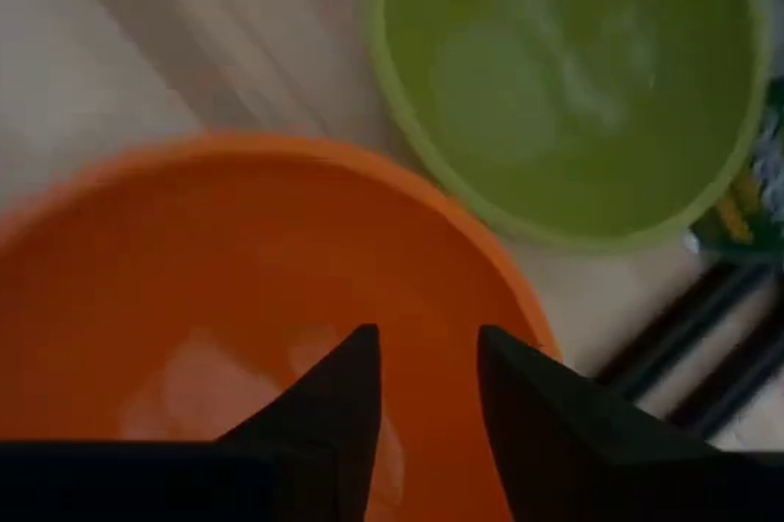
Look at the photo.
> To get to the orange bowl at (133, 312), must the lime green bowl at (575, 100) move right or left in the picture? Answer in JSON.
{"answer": "left"}
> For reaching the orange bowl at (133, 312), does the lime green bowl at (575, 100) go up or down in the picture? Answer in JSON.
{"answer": "down"}
